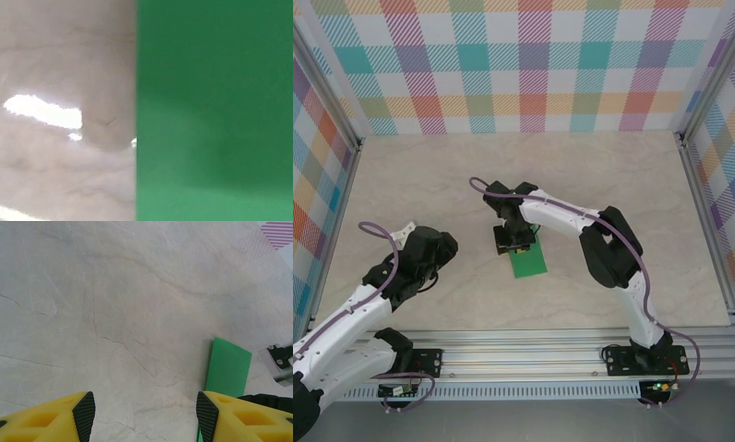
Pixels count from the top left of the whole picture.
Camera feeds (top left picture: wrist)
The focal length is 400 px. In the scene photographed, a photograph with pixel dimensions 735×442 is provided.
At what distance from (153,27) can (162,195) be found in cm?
5.0

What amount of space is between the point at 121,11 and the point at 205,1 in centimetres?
2.0

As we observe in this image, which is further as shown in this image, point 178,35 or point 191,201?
point 191,201

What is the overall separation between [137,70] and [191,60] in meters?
0.014

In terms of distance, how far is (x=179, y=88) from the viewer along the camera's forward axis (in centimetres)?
10.1

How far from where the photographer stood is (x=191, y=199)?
0.381 ft

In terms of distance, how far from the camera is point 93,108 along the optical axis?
4.21 inches

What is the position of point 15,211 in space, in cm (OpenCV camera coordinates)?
(-4.3, 3.3, 12.8)

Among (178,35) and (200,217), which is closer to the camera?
(178,35)

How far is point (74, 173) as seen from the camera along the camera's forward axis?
11.7 centimetres

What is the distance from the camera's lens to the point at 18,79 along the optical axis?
106mm

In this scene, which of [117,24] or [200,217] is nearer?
[117,24]

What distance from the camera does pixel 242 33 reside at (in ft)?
0.305

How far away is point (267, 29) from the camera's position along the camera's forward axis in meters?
0.092

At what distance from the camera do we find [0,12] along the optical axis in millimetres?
98

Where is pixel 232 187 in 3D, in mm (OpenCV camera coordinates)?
(24, 21, 112)

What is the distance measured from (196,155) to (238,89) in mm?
22

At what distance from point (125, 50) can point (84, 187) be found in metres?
0.046

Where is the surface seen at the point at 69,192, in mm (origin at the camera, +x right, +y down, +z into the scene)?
(-24, 25, 121)

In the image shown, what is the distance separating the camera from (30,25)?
9.8 centimetres

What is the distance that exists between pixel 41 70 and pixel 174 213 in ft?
0.187
